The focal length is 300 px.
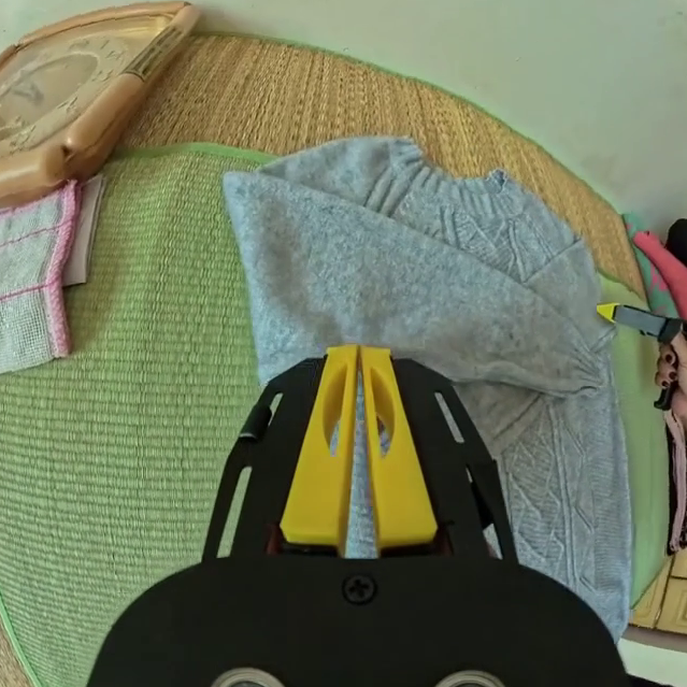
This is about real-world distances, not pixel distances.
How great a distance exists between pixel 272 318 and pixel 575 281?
0.324m

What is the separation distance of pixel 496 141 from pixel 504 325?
0.937 ft

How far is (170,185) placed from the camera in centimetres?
17.1

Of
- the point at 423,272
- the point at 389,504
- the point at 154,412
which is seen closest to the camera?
the point at 389,504

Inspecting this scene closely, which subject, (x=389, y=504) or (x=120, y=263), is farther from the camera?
(x=120, y=263)

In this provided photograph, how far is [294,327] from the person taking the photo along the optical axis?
157 mm

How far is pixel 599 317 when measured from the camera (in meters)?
0.277

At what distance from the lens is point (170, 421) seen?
0.146 metres

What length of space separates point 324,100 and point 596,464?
0.458 meters

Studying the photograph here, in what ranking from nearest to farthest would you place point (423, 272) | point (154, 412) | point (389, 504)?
1. point (389, 504)
2. point (154, 412)
3. point (423, 272)

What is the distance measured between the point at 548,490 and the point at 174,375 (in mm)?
301

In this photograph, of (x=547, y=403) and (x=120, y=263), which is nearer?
(x=120, y=263)

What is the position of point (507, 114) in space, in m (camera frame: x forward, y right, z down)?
(0.329, 0.233, -0.340)

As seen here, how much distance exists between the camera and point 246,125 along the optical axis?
204 millimetres

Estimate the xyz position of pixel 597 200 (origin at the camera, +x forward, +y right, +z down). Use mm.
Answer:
(417, 479, -285)

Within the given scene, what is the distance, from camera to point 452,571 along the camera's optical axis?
4.5cm

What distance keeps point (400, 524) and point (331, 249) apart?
0.153 meters

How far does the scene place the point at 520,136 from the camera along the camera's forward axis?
0.353 metres

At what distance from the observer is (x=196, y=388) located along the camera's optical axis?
0.155 metres

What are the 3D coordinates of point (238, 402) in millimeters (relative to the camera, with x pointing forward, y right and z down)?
(161, -59, 32)

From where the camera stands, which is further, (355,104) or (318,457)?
(355,104)

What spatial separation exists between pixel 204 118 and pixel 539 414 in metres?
0.375

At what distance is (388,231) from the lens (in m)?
0.194
